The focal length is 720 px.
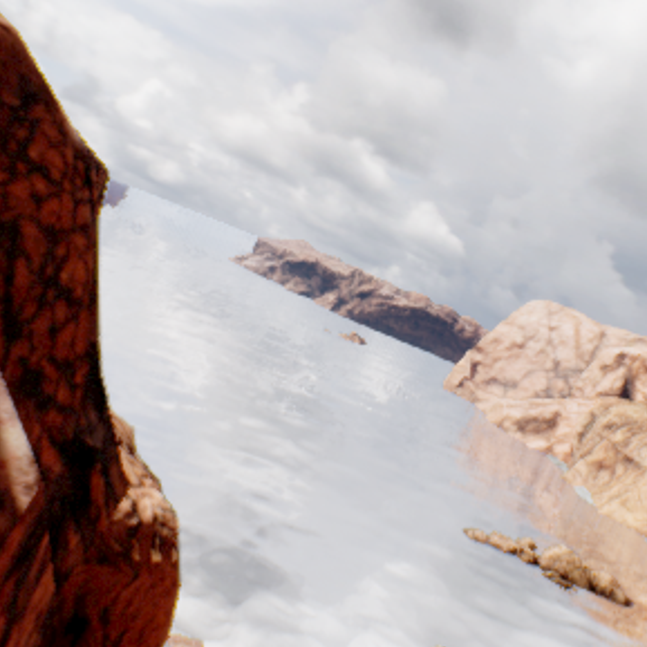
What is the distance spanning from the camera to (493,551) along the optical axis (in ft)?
241

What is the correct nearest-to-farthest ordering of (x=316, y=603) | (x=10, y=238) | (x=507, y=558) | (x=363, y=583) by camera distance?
1. (x=10, y=238)
2. (x=316, y=603)
3. (x=363, y=583)
4. (x=507, y=558)

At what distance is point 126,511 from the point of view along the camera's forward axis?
52.4 feet

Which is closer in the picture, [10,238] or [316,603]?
[10,238]

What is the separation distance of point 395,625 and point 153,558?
40.2 metres

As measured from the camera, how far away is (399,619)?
53222 millimetres

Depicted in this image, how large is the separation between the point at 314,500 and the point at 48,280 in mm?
63329

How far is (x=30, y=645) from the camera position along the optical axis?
6.32m

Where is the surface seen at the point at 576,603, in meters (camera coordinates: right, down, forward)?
(23.63, 25.08, 68.56)

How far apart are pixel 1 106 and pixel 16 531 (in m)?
4.02

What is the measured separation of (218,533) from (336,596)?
31.3ft

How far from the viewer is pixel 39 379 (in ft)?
22.8

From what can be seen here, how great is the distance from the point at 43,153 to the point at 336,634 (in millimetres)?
45900

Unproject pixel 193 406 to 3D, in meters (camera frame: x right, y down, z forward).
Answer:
(-13.57, 8.22, 81.64)

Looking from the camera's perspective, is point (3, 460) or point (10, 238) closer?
point (3, 460)

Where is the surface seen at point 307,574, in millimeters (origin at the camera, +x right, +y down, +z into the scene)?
(-722, 17191, 54451)

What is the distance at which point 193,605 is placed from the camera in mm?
45586

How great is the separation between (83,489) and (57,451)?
0.62 m

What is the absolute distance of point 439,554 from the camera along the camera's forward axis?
67.5 meters

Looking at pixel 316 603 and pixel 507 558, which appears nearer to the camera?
pixel 316 603

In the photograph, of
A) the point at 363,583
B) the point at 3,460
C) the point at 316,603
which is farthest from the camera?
the point at 363,583

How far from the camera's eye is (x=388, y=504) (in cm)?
7495

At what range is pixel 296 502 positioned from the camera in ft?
218
